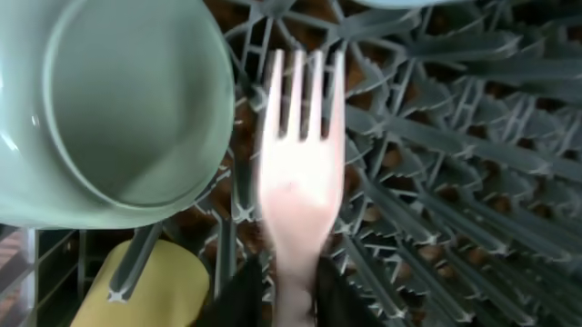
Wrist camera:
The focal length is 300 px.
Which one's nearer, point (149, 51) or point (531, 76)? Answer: point (149, 51)
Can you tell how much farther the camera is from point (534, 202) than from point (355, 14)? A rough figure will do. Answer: 10 centimetres
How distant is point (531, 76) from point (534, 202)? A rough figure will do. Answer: 16 centimetres
